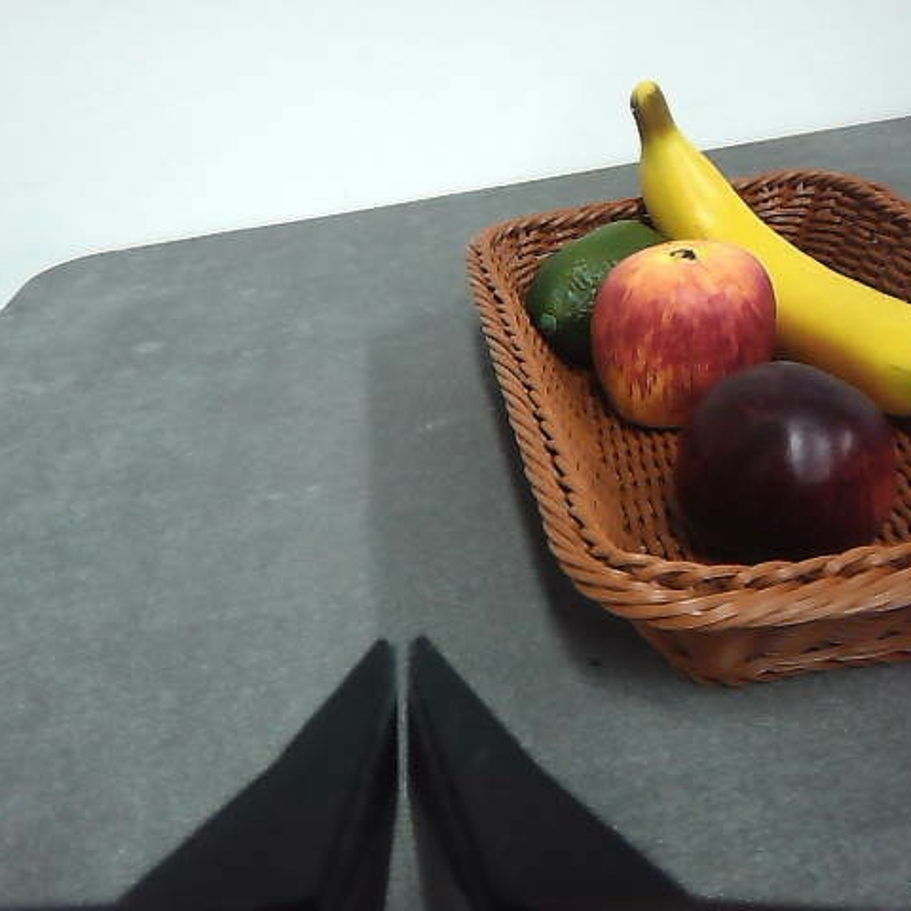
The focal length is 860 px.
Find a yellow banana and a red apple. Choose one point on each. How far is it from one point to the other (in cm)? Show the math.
Yellow banana: at (841, 327), depth ≈ 33.3 cm
Red apple: at (686, 308), depth ≈ 31.3 cm
Gap in the image plane ≈ 6.6 cm
Depth gap = 33.3 - 31.3 = 2.0 cm
Distance = √(gap in the image plane² + depth gap²) = √(6.6² + 2.0²) = 6.9 cm
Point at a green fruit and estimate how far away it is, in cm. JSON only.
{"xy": [572, 274], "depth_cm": 38.4}
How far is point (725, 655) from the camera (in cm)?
23.4
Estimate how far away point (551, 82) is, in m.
0.671
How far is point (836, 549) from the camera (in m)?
0.250
